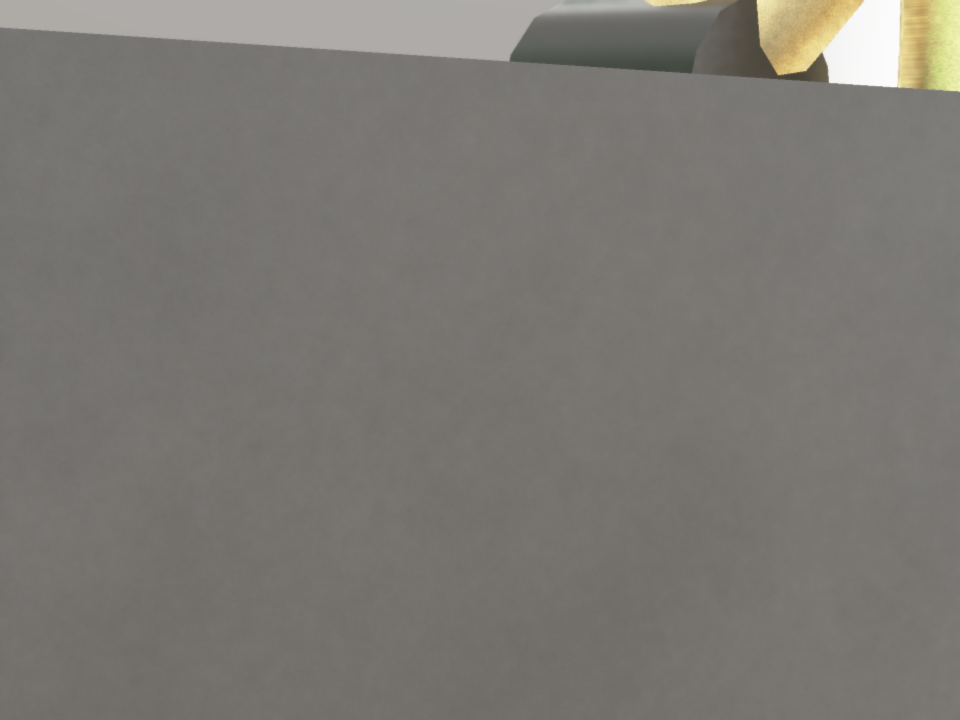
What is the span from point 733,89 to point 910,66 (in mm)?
408

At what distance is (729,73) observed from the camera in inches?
33.77

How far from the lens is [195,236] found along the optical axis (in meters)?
0.433

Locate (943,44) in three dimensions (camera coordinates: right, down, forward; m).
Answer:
(0.205, -0.140, 0.865)

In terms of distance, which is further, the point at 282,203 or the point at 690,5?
the point at 690,5

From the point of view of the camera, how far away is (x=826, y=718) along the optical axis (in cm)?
54.0

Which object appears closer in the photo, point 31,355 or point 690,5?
point 31,355

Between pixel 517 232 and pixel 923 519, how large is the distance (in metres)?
0.158

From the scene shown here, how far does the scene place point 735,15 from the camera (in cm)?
85.7

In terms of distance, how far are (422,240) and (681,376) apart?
84 mm

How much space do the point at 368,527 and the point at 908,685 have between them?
0.182m

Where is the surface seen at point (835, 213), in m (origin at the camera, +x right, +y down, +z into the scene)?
(0.095, -0.039, 0.523)

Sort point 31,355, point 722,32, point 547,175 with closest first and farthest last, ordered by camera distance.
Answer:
point 31,355, point 547,175, point 722,32

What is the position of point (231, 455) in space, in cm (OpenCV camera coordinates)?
(-5.6, 2.2, 44.3)

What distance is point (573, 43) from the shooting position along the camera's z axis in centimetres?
89.8

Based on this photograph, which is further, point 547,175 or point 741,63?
point 741,63

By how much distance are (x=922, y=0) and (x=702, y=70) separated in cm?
11.1

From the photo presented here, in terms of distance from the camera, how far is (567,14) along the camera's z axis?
3.014 ft

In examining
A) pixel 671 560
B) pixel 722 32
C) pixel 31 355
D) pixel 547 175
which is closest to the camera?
pixel 31 355

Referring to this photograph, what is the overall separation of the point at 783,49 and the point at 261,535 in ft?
1.638

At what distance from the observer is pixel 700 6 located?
865mm

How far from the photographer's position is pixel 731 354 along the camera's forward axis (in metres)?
0.510

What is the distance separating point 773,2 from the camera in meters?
0.866
